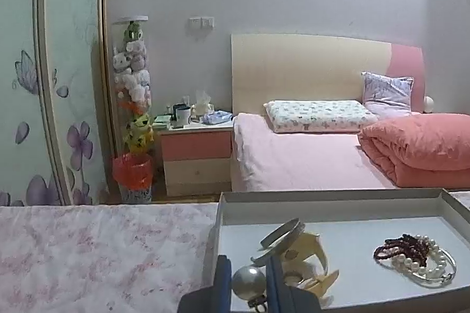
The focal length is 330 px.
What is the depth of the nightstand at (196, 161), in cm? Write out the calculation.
Physical span ≈ 45.7 cm
Edge pixels: (194, 122), (199, 194)
Span in pixels = √((199 - 194)² + (194 - 122)²) = 72 px
Distance = focal length × physical span / span in pixels = 330 × 45.7 / 72 = 209.5 cm
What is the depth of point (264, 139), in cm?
173.1
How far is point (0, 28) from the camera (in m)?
0.851
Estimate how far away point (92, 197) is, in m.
1.819
